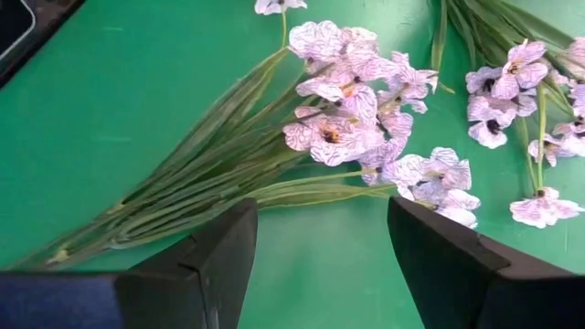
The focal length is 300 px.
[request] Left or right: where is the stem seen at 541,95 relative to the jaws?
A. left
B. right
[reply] B. right
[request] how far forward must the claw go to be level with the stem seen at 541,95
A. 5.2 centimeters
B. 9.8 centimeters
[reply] B. 9.8 centimeters
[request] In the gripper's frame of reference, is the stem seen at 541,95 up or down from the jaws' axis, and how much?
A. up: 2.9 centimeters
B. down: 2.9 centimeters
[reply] A. up: 2.9 centimeters
